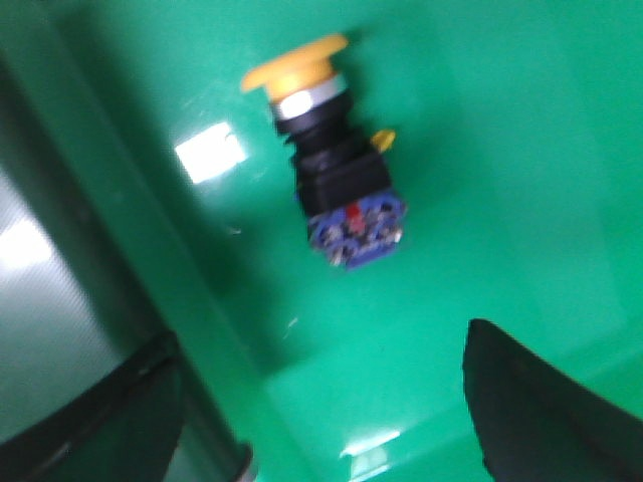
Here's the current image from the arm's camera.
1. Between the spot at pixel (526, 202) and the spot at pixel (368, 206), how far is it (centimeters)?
8.1cm
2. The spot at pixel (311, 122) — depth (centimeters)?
16.2cm
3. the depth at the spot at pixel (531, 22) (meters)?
0.191m
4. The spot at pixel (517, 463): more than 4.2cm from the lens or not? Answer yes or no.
yes
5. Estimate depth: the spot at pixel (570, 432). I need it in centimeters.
7.1cm
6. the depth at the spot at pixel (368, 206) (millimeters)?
170mm
